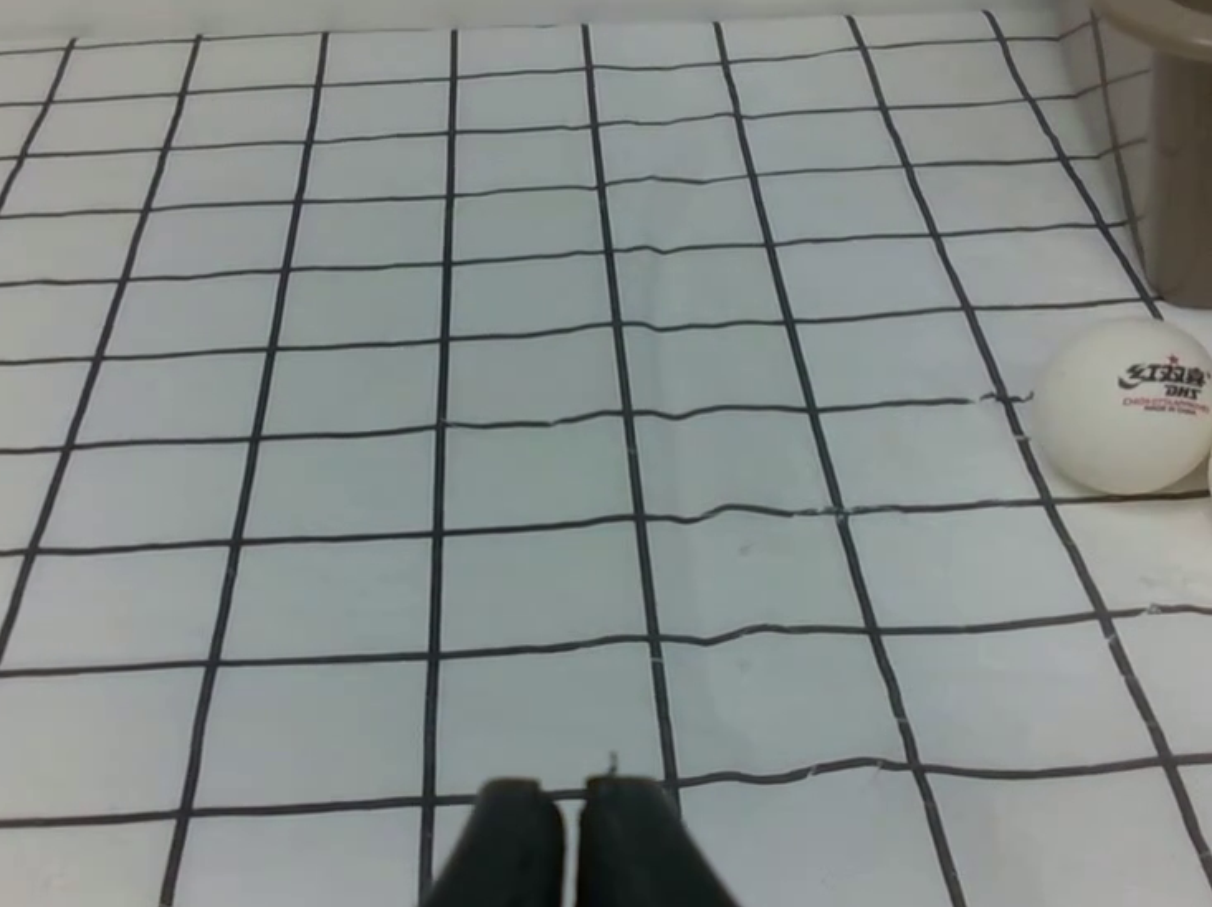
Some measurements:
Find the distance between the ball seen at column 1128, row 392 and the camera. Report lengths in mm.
322 millimetres.
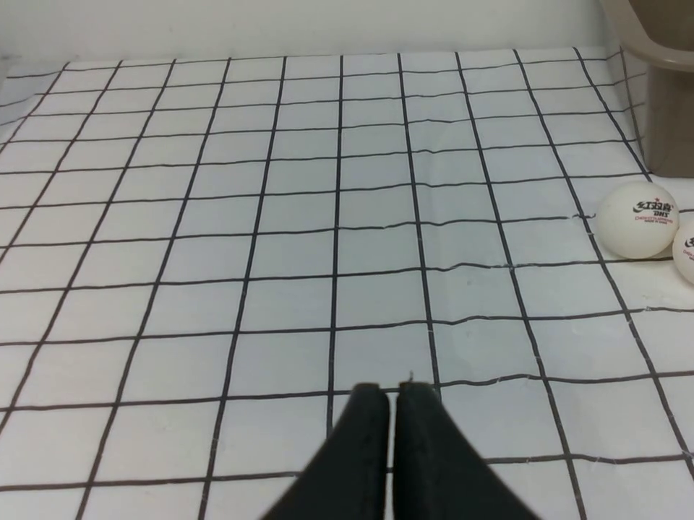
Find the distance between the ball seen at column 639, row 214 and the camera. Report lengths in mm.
321 millimetres.
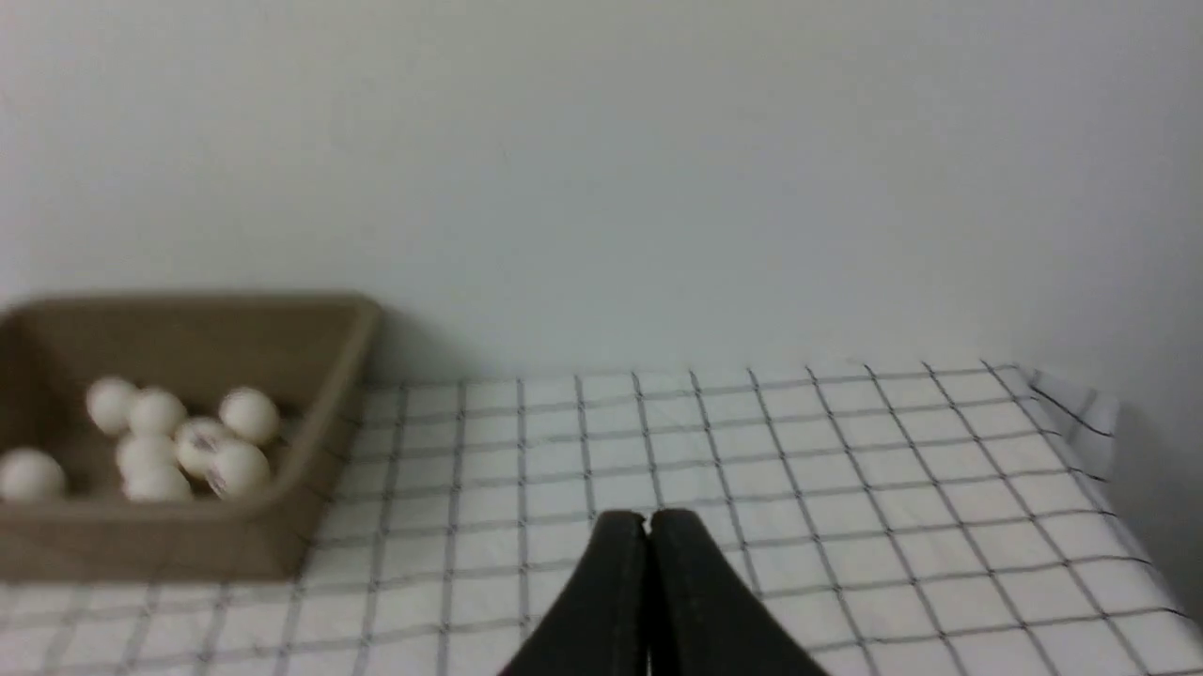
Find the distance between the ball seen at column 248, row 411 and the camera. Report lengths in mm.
628 millimetres.
